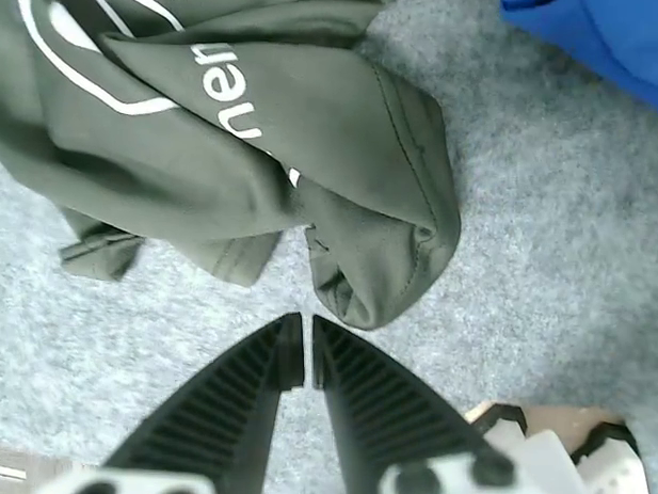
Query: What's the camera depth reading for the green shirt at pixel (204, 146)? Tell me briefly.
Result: Looks like 165 millimetres.
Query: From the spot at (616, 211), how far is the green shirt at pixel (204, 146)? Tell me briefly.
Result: That's roughly 172 millimetres.
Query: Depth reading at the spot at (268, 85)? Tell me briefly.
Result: Depth: 156 millimetres.
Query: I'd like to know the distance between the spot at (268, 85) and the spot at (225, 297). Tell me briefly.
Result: Roughly 104 millimetres in a straight line.
